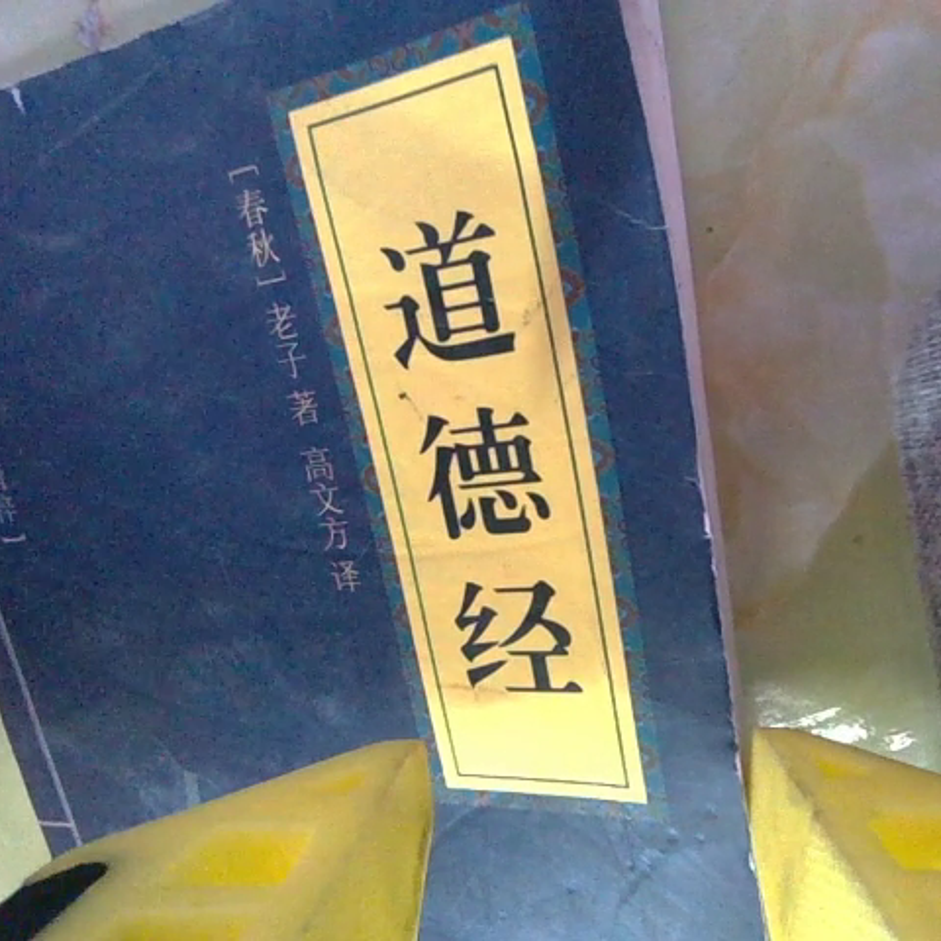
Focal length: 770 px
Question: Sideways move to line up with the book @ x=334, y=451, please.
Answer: left 1.4 in

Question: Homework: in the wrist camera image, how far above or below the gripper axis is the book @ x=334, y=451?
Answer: up 1.2 in

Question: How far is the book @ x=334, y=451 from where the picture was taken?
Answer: around 4.1 in

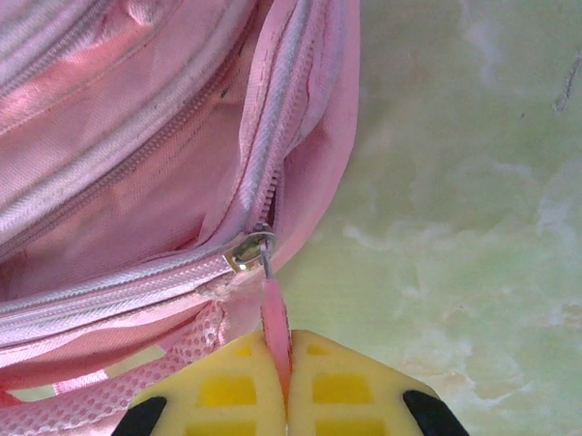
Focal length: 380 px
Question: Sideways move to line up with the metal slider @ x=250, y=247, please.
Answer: left 0.4 in

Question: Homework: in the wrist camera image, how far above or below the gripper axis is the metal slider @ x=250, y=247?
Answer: up 0.7 in

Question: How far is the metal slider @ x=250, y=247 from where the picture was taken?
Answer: around 4.1 in

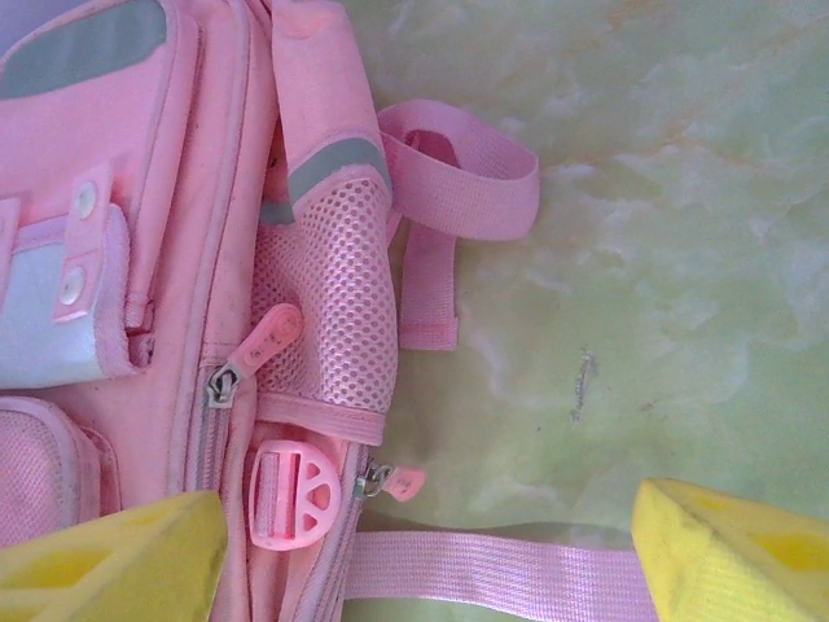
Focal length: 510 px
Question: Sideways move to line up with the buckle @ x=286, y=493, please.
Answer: left 1.7 in

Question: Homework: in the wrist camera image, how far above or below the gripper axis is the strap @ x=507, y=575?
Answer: down 3.8 in

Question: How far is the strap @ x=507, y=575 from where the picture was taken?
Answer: around 7.3 in

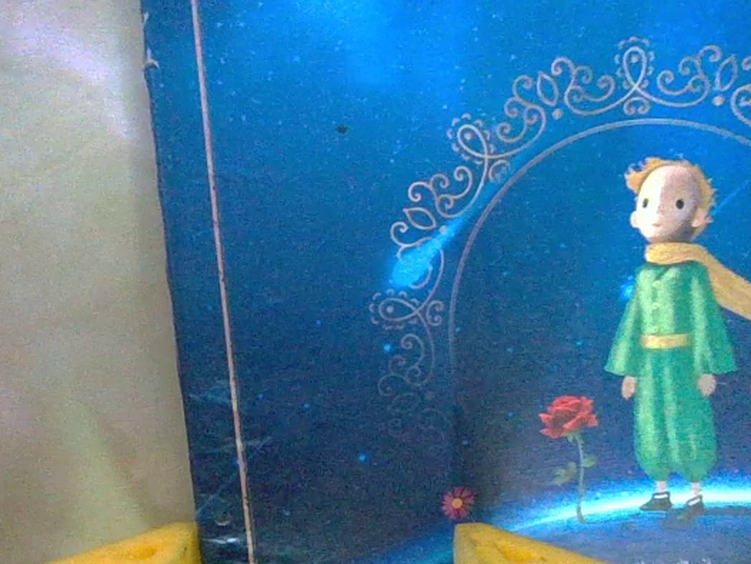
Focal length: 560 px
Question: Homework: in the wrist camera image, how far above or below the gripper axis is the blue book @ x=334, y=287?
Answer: up 1.5 in

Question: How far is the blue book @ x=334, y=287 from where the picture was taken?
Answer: around 3.4 in

